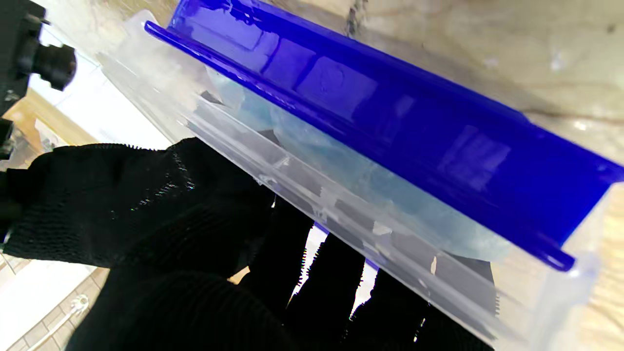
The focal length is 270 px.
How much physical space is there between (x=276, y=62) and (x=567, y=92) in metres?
0.088

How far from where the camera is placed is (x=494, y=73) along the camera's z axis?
8.3 cm

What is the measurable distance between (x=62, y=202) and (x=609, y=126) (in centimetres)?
18.5

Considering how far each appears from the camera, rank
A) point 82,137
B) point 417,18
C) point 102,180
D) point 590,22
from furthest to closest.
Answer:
point 82,137 > point 102,180 > point 417,18 > point 590,22

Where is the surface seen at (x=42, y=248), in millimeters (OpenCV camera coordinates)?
(-105, 26, 105)

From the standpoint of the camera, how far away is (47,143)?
0.527m

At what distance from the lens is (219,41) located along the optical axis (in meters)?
0.101

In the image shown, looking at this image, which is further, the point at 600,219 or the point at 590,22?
the point at 600,219

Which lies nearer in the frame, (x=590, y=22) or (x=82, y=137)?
(x=590, y=22)

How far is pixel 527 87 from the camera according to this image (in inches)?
3.14

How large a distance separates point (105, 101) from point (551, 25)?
27.99 inches

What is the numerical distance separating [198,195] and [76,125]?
630 mm

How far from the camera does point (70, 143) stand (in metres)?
0.530

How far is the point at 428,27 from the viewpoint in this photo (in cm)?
8.5

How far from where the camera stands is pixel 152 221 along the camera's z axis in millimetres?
108

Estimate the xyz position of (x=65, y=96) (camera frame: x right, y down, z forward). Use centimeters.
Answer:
(-52.4, -19.3, 57.4)

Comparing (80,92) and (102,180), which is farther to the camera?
(80,92)

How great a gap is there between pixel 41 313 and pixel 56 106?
0.423m

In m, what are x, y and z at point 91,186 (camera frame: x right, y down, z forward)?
(-0.085, 0.001, 0.105)

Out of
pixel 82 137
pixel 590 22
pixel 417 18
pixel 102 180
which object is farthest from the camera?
pixel 82 137

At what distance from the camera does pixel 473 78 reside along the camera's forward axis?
0.088 metres

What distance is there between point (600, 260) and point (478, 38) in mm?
114

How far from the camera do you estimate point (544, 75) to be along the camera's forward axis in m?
0.075
